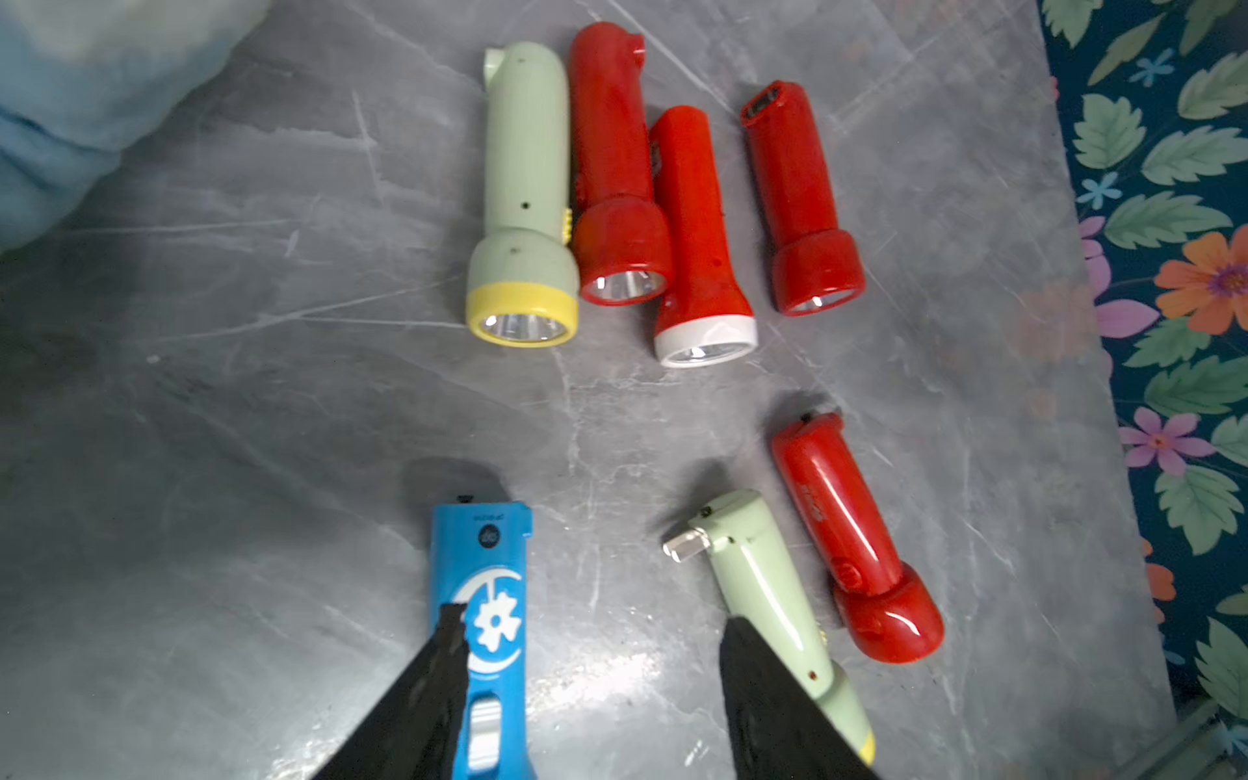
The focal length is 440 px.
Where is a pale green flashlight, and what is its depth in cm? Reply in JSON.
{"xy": [522, 266], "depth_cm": 16.2}
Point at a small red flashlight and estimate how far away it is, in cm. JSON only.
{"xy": [704, 329], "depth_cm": 19.3}
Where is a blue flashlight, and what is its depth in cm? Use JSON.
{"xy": [478, 545], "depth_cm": 15.3}
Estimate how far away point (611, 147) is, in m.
0.19
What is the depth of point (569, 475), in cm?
20.3
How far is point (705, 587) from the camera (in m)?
0.22
